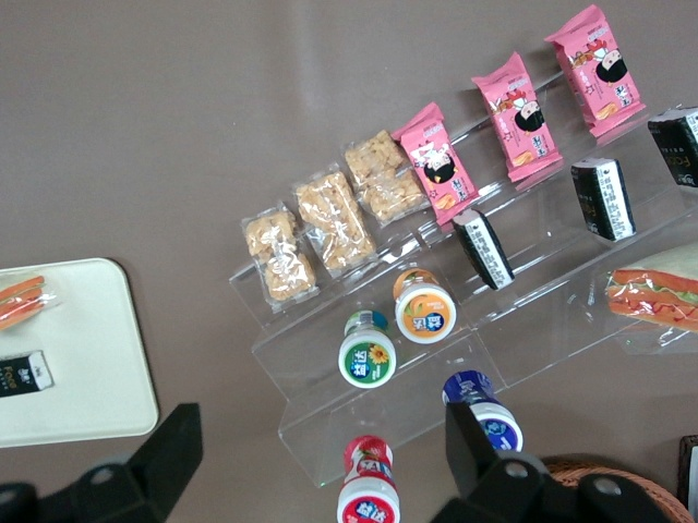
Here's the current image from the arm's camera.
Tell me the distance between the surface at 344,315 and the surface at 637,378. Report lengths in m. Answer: It comes to 0.409 m.
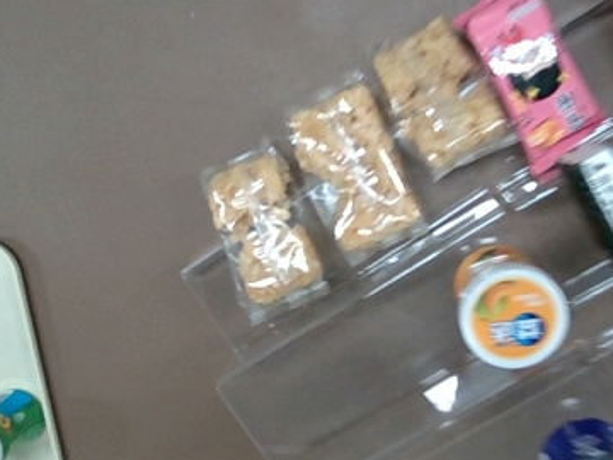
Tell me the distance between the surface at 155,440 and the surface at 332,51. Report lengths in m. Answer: It comes to 0.359 m.
